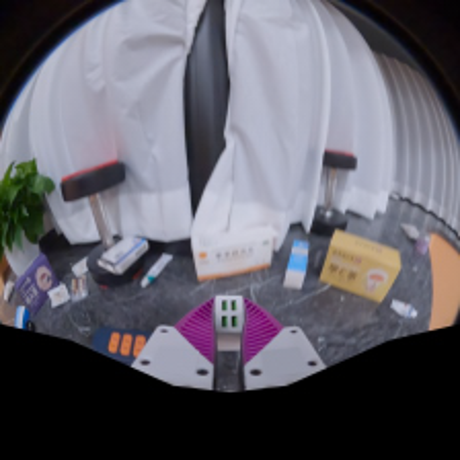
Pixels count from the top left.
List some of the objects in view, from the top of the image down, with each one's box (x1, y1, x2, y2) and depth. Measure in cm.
1. yellow cardboard box: [320, 230, 400, 302], 28.0 cm
2. white orange box: [193, 230, 273, 281], 37.4 cm
3. white blue box: [283, 240, 310, 290], 38.7 cm
4. white toothpaste tube: [142, 253, 172, 288], 43.3 cm

